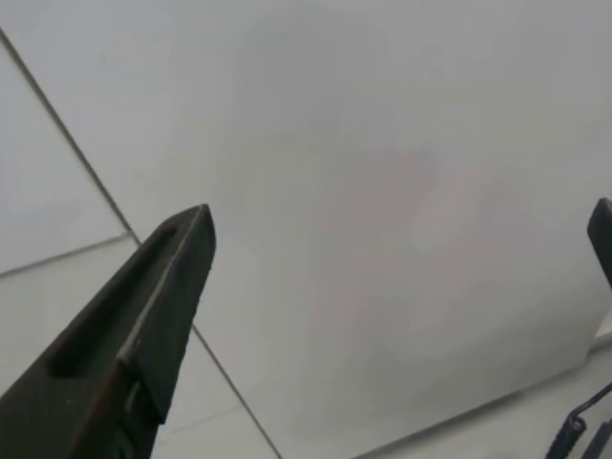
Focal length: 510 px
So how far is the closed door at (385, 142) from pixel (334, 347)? roughly 7.6 inches
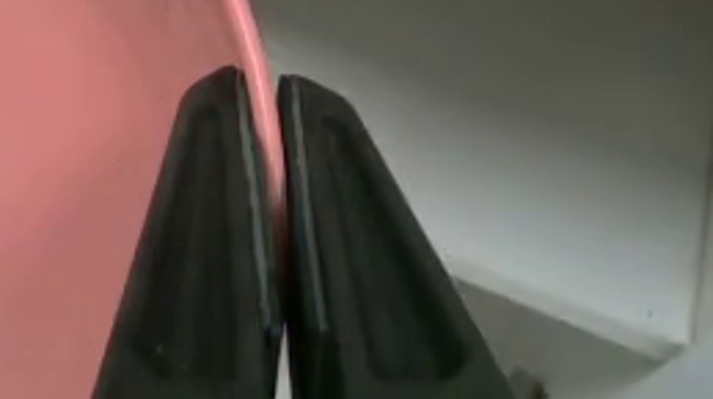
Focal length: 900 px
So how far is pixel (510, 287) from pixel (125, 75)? roughly 10.6 inches
